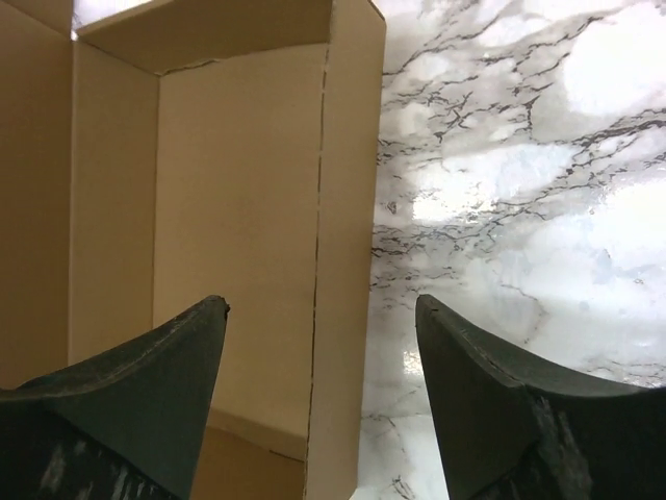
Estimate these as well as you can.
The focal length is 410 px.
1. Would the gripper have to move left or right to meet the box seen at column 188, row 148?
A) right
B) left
B
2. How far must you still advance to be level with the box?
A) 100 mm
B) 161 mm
B
